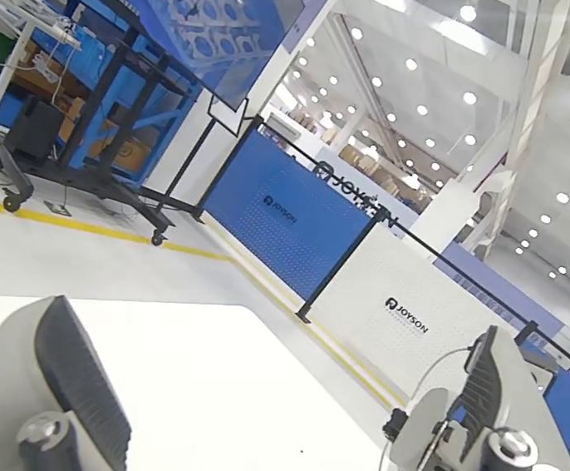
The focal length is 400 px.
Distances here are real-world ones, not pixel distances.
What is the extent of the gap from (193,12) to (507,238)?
6406mm

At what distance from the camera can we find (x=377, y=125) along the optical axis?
7247 mm

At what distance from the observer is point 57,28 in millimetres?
2799

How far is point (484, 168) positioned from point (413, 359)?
12.386 feet

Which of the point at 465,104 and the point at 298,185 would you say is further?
the point at 465,104

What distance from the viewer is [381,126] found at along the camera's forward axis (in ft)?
23.834

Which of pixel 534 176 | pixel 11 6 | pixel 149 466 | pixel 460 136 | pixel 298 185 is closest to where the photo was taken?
pixel 149 466

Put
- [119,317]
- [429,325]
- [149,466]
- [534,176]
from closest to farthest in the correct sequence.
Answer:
[149,466], [119,317], [429,325], [534,176]

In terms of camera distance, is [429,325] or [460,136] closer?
[429,325]

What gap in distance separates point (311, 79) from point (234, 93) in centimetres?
476.5

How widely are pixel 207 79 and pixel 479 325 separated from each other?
255.8cm

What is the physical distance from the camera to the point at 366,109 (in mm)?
7217

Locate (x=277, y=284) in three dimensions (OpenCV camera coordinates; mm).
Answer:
(-72, 450, 3693)

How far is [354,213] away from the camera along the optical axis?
3430 mm

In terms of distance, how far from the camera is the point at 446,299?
3022 millimetres

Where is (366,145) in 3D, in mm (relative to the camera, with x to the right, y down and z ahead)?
(1436, -1552, 7283)

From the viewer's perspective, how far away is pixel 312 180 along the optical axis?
3630 millimetres

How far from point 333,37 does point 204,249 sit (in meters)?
5.015

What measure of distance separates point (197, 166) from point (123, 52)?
1.509 metres

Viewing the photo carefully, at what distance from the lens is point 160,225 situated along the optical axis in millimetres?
2823

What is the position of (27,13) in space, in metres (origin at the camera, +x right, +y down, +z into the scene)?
(-1.549, -1.329, 2.588)

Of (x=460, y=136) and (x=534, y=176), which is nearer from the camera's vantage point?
(x=534, y=176)

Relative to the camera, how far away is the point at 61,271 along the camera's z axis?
1.784m
